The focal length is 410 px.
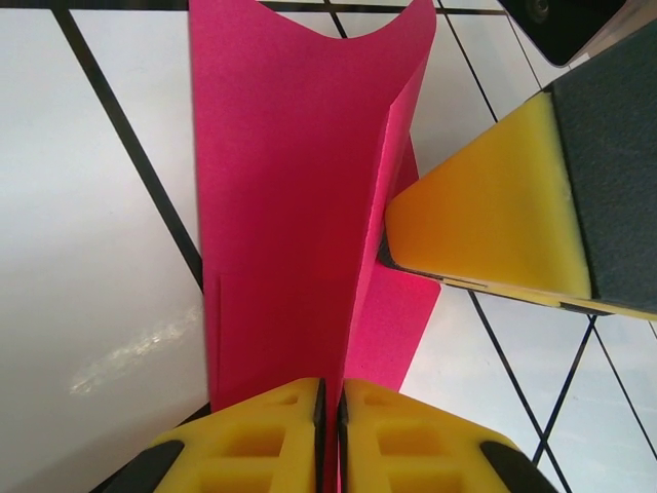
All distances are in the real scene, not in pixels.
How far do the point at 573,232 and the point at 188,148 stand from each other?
0.09 meters

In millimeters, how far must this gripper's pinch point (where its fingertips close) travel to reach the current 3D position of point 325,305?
28

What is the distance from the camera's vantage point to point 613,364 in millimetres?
243

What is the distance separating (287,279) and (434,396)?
6.9 cm

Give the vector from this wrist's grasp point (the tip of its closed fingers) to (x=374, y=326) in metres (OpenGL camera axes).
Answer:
(0.014, 0.010, -0.035)

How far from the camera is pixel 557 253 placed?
0.215 ft

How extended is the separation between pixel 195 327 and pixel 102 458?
0.03 meters

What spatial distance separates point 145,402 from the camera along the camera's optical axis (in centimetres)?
8.3

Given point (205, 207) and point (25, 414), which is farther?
point (205, 207)

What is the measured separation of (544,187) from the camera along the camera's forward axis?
0.218ft

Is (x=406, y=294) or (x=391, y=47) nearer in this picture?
(x=406, y=294)

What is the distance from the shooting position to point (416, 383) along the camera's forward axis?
0.13 m

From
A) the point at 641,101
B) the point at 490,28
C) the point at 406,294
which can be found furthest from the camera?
the point at 490,28

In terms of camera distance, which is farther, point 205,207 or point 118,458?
point 205,207

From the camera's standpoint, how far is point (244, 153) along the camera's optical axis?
0.11 meters

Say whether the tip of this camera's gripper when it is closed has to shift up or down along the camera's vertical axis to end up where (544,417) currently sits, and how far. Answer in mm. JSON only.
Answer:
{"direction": "down", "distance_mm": 40}

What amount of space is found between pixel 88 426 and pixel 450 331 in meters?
0.12

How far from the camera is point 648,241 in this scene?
6.3 centimetres

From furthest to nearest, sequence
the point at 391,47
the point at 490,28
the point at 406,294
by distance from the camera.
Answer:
1. the point at 490,28
2. the point at 391,47
3. the point at 406,294

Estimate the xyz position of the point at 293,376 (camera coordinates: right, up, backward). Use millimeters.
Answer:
(-9, -33, -104)

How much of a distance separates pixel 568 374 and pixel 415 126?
5.72 inches

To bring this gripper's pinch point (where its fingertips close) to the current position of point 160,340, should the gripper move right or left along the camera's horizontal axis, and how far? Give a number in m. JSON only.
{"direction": "left", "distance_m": 0.038}

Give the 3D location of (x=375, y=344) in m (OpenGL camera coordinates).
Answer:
(0.015, -0.030, -0.126)

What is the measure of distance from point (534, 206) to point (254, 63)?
0.10m

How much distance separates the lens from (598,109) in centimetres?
6.5

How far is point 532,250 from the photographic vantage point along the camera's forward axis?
68mm

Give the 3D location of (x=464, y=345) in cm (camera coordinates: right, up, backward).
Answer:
(5.3, -3.7, -15.6)
